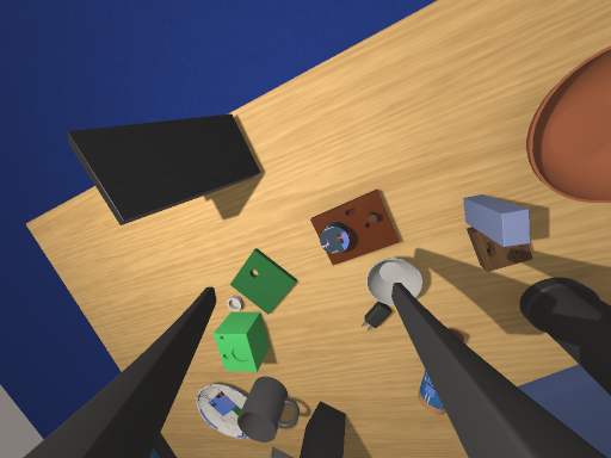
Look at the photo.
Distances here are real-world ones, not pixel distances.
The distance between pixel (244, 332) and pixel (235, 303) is 8 cm.
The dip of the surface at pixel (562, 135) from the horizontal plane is 0°.
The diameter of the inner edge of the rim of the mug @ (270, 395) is 8 cm.
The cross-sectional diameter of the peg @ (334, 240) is 5 cm.
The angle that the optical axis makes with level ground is 68°.
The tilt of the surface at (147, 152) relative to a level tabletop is 62°.
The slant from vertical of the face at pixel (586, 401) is 90°.
